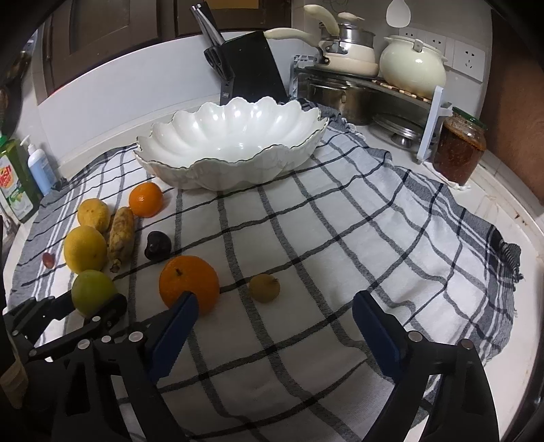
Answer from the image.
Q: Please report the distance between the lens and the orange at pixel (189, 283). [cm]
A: Its depth is about 13.3 centimeters.
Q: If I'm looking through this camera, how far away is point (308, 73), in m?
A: Maybe 0.429 meters.
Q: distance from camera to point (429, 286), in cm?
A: Maybe 15.5 centimeters.
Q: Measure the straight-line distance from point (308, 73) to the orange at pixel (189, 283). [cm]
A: They're about 56.1 centimeters apart.
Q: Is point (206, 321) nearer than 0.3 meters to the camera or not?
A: yes
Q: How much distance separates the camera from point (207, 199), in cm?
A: Around 24.9 centimeters.
